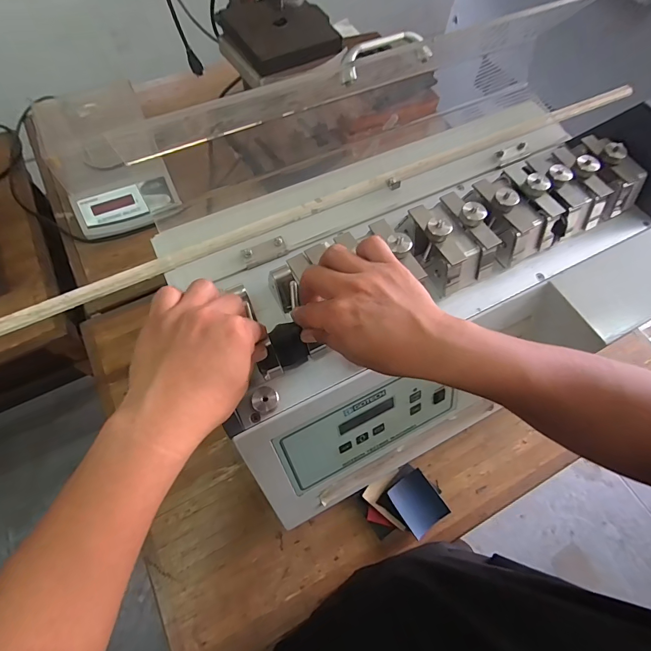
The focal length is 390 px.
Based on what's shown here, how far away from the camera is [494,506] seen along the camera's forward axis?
0.569 meters

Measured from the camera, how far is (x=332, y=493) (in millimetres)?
483

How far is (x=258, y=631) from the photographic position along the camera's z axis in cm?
49.2

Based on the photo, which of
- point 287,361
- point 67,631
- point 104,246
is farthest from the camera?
point 104,246

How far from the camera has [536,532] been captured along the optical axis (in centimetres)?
125.2

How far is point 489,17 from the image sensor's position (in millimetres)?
1176

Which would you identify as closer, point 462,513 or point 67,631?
point 67,631

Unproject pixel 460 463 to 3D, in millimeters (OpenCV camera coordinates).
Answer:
(208, 213, 597)

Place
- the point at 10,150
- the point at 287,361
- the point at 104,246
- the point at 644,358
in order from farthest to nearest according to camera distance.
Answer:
the point at 10,150 > the point at 104,246 > the point at 644,358 > the point at 287,361

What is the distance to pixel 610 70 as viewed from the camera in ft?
3.106

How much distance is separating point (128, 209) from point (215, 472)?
522mm

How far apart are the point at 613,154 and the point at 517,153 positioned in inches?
4.27

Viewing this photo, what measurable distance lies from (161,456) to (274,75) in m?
0.607

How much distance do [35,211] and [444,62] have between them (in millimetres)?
1375

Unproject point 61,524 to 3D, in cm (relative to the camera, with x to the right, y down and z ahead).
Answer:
(-13.5, 10.2, 19.8)

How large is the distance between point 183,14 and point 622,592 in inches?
83.59

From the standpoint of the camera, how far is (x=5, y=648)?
0.557 ft

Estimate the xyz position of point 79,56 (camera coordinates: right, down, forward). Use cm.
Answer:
(-78.5, -85.9, 123.4)

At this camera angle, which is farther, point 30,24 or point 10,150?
point 30,24

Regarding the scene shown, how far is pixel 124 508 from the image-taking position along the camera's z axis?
0.208m

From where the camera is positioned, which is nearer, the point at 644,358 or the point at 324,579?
the point at 324,579

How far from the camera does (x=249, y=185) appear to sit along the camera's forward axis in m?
0.802

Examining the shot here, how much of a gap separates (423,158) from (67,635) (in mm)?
535
